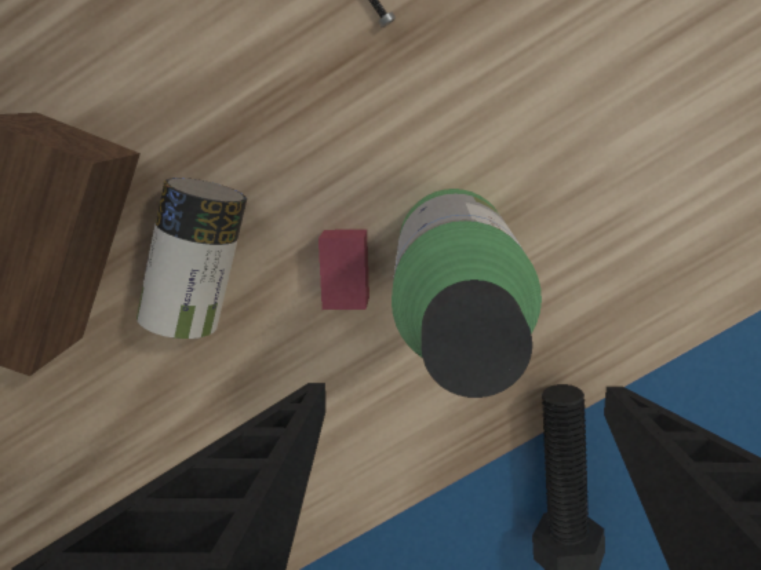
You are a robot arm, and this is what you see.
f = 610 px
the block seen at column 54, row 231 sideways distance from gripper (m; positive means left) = +0.151
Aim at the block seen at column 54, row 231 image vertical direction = up
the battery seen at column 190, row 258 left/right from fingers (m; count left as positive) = +0.104
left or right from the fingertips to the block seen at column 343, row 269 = left
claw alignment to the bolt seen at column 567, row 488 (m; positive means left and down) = -0.056, +0.111
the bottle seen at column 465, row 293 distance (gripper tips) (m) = 0.032
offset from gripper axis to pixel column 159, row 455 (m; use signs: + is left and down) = +0.141, +0.103
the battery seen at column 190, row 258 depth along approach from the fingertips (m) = 0.111
